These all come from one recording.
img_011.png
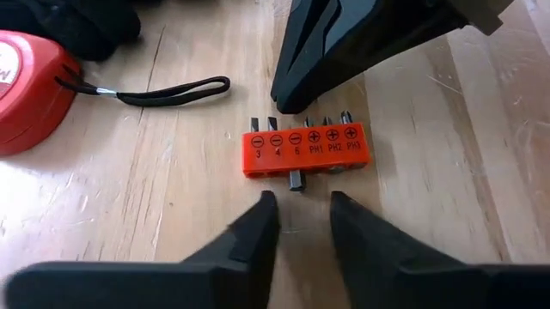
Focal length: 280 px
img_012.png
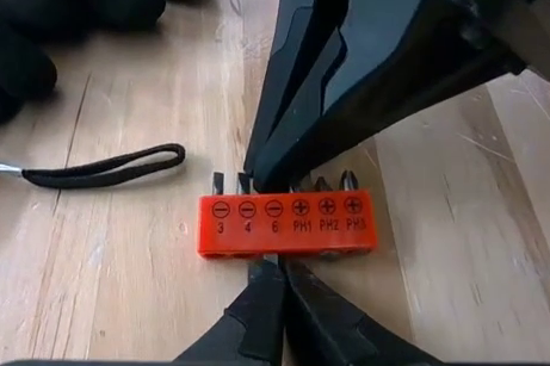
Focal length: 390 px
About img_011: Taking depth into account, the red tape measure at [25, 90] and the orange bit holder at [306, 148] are 12 cm apart.
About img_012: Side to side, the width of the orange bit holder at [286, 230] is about 2 cm.
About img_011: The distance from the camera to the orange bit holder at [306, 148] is 11 cm.
